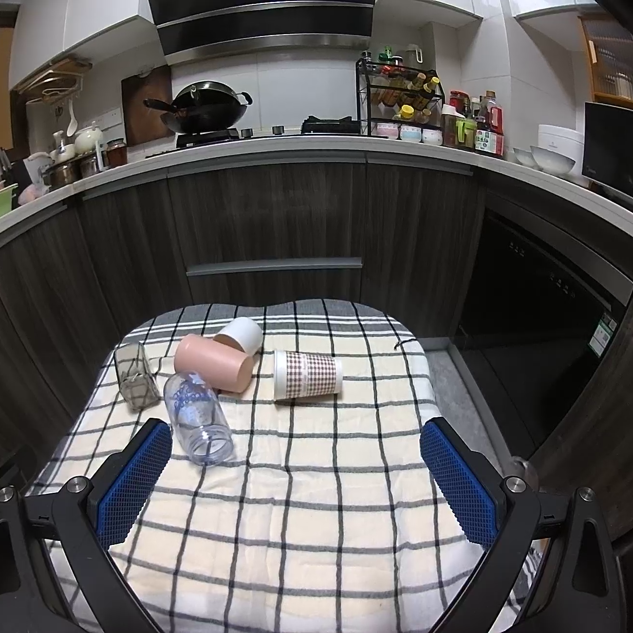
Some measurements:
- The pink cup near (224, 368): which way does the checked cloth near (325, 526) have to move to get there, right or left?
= left
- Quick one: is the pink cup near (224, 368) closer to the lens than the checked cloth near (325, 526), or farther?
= farther
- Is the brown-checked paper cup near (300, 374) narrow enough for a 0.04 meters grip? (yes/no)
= No.
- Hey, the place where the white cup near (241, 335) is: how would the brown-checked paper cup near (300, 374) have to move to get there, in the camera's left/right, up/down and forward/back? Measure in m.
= left by 0.091; up by 0.053; forward by 0.064
